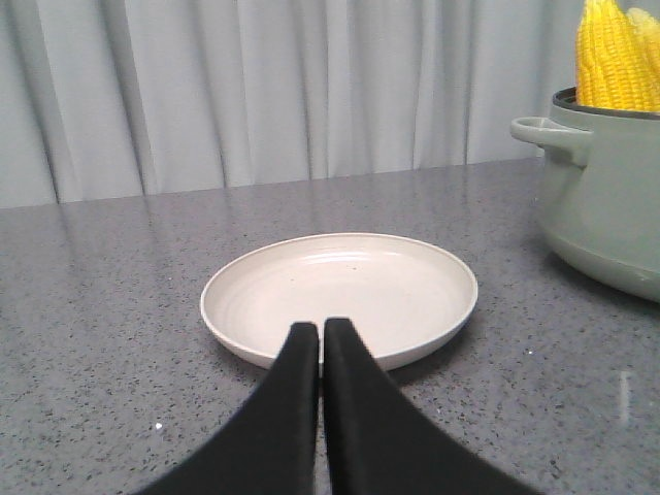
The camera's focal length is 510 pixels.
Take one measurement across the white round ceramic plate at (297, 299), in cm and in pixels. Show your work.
Real size ≈ 18.9 cm
Edges: (201, 299), (475, 301)
Size in pixels = sqrt((475 - 201)^2 + (301 - 299)^2) = 274 px
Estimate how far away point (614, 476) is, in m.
0.231
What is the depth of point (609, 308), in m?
0.364
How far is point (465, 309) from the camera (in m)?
0.335
